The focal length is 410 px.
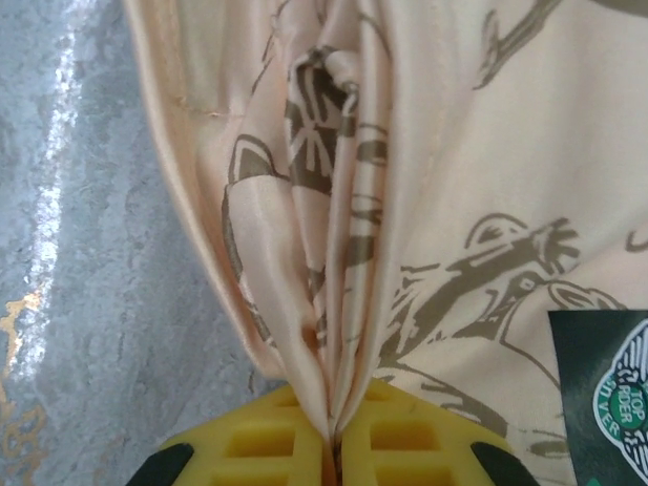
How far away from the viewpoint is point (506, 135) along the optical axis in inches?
3.92

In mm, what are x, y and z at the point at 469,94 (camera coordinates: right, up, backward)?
(34, 35, -96)

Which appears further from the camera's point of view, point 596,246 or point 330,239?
point 596,246

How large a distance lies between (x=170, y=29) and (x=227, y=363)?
0.265ft

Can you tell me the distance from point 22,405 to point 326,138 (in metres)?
0.09

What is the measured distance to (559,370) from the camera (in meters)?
0.10

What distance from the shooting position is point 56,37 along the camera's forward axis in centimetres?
9.2

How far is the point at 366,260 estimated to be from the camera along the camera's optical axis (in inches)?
2.82

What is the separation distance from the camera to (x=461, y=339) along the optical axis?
0.330 feet

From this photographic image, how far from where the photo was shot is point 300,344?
2.87 inches

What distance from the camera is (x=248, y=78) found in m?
0.09

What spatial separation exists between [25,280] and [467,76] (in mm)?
111

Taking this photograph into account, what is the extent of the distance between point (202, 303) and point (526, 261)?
0.08 m

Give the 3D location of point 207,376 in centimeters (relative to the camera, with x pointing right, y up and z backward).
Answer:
(-2.9, -3.3, -10.1)

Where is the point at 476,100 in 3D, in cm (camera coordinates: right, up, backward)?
(3.6, 3.4, -9.7)

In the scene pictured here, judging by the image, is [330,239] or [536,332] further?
[536,332]

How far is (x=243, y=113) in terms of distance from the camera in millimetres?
93

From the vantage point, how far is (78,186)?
0.308 ft

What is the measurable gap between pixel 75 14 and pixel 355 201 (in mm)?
79

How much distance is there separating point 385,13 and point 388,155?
0.082 ft
